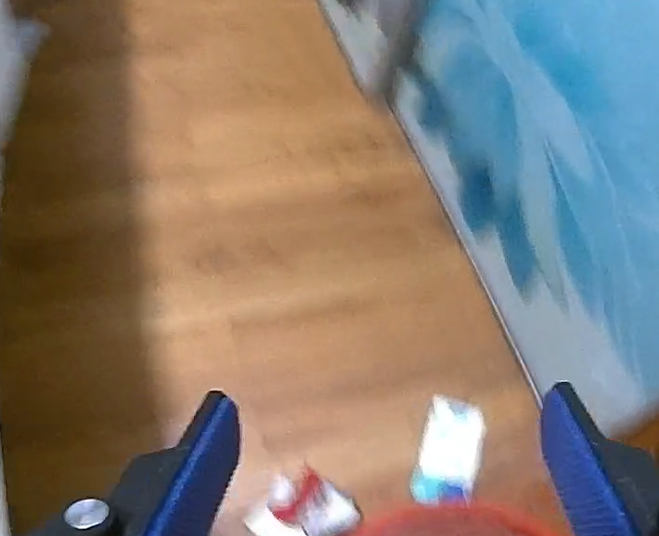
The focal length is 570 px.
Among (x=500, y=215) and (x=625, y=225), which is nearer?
(x=625, y=225)

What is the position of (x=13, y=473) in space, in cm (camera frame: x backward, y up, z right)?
(-66.2, -28.0, -44.3)

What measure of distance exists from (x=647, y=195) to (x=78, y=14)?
49.34 inches

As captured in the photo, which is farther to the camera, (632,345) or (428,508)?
(632,345)

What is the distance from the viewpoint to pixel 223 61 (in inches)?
45.13

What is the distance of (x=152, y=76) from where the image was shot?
1.089 meters

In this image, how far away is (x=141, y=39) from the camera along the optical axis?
1.147m

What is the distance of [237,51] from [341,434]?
835 millimetres

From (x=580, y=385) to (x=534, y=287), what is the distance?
0.530 ft

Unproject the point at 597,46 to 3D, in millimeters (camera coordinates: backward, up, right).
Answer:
(-560, 254, 300)

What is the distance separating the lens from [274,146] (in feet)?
3.412

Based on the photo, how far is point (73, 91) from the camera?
1.035 m

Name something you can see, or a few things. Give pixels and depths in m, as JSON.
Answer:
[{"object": "white-and-blue carton", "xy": [448, 451], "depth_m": 0.794}, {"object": "red-and-white crumpled wrapper", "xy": [300, 507], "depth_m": 0.707}, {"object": "wooden floor", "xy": [221, 187], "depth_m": 0.972}]

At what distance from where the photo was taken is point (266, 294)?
0.882 meters

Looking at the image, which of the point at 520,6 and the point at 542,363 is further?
the point at 542,363

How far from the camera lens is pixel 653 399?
1.993 feet

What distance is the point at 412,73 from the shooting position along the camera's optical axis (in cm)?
100.3

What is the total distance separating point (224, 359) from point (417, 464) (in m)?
0.318
